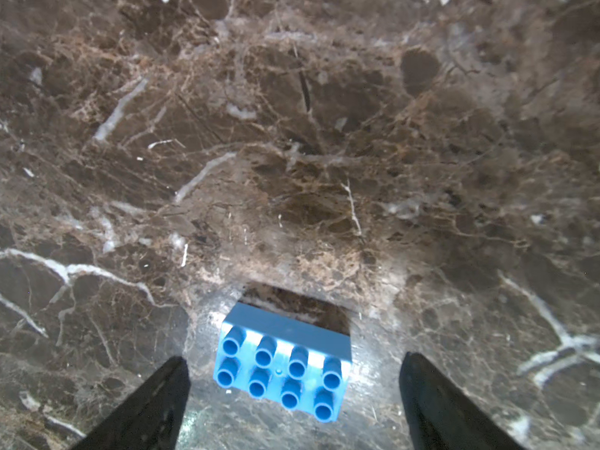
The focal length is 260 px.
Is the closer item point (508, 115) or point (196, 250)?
point (508, 115)

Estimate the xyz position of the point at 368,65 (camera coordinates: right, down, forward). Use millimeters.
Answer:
(30, -66, 113)

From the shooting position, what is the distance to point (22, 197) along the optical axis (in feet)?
0.489

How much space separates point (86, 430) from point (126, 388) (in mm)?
50

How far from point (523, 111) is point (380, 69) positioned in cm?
6.2

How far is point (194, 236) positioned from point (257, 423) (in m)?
0.111

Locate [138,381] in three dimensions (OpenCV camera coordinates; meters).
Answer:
(-0.102, 0.092, 0.160)

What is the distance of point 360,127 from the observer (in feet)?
0.385

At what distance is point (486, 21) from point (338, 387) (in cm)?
15.7

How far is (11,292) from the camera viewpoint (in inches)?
6.38

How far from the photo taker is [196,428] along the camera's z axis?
0.526ft

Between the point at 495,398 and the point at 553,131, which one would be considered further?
the point at 495,398

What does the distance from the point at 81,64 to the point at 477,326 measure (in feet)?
0.773

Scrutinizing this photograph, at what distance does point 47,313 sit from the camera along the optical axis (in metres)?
0.161

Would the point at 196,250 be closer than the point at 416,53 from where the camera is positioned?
No

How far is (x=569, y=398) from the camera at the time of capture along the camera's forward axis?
12.6 cm

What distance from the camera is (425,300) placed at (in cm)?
12.7

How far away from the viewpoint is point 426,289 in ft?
0.413

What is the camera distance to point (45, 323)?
162mm

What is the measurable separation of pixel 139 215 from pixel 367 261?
125mm

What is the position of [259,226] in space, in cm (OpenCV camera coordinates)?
(-2.1, 0.1, 13.2)
